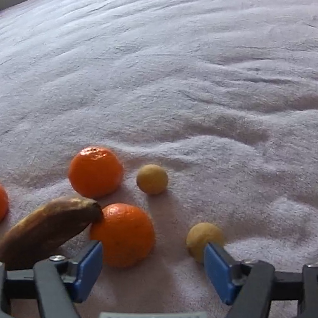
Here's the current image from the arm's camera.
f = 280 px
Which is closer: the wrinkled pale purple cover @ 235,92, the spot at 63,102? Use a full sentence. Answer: Of the wrinkled pale purple cover @ 235,92 and the spot at 63,102, nearest the camera position is the wrinkled pale purple cover @ 235,92.
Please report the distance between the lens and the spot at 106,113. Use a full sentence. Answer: The camera is separated from the spot at 106,113 by 33.3 cm.
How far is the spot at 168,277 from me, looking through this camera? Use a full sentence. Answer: Seen from the camera, the spot at 168,277 lies at a depth of 19.0 cm.
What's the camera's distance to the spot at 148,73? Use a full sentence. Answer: The camera sees the spot at 148,73 at a depth of 37.8 cm.
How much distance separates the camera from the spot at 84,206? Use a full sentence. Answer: Relative to the camera, the spot at 84,206 sits at a depth of 18.8 cm.
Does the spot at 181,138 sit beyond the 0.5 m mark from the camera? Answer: no
